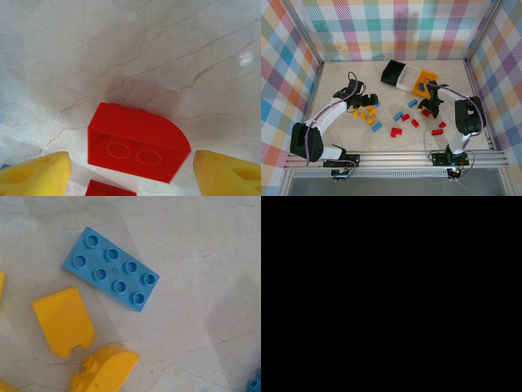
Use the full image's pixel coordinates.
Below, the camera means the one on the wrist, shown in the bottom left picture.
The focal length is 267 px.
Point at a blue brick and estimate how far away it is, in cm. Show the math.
Position in the image: (111, 268)
Opposite edges: (74, 246), (151, 294)
Apparent size = √((151 − 74)² + (294 − 246)²) = 91 px
Real size ≈ 6.4 cm
Distance = focal length × real size ÷ apparent size = 267 × 6.4 ÷ 91 = 18.8 cm
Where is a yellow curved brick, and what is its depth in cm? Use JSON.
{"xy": [99, 380], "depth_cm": 17.1}
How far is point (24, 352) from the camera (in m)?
0.184
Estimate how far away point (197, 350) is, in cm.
23.5
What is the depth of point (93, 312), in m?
0.200
